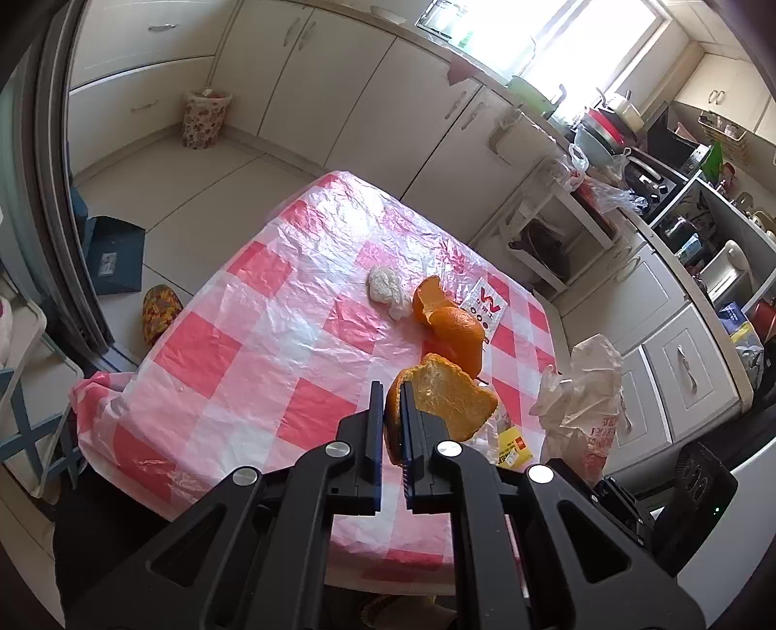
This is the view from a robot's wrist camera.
wadded tissue (x, y):
(386,291)
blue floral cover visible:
nope
range to the checked tablecloth seen at (252,339):
23.3cm
